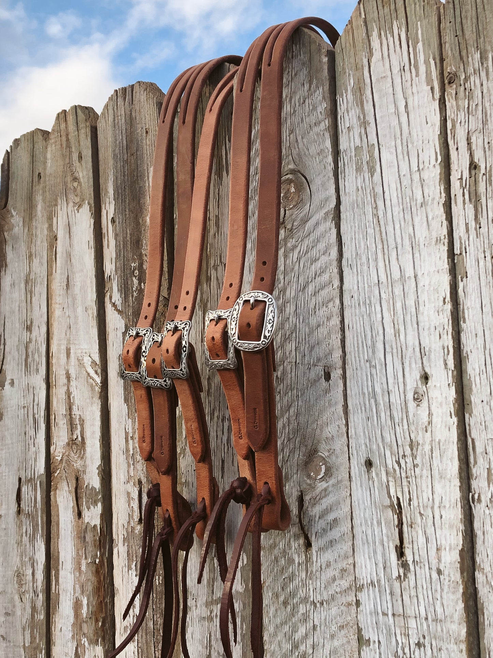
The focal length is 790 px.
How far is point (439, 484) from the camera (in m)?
0.606
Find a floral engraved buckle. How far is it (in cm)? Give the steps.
Pixel: (230, 345)
Opposite edges: (217, 310), (222, 369)
Size in pixels = √((222 − 217)² + (369 − 310)²) = 59 px
Actual size ≈ 4.7 cm
Depth = focal length × actual size ÷ size in pixels = 790 × 4.7 ÷ 59 = 62.9 cm
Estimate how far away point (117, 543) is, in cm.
78.0
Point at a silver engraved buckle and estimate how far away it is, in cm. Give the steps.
Pixel: (267, 321)
Opposite edges: (246, 351), (261, 290)
Size in pixels = √((261 − 246)² + (351 − 290)²) = 63 px
Actual size ≈ 4.8 cm
Depth = focal length × actual size ÷ size in pixels = 790 × 4.8 ÷ 63 = 60.2 cm
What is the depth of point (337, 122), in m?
0.676
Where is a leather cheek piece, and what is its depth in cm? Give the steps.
Pixel: (272, 466)
Opposite edges: (268, 346), (275, 529)
Size in pixels = √((275 − 268)² + (529 − 346)²) = 183 px
Actual size ≈ 14.6 cm
Depth = focal length × actual size ÷ size in pixels = 790 × 14.6 ÷ 183 = 63.0 cm
